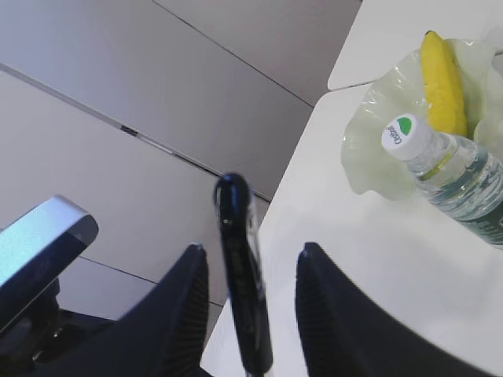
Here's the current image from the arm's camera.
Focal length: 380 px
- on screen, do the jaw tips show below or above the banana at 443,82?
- below
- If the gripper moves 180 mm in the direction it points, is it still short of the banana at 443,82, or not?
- yes
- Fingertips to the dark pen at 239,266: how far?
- about 2.5 cm
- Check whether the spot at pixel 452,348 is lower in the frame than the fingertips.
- yes
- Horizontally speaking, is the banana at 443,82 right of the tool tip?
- yes
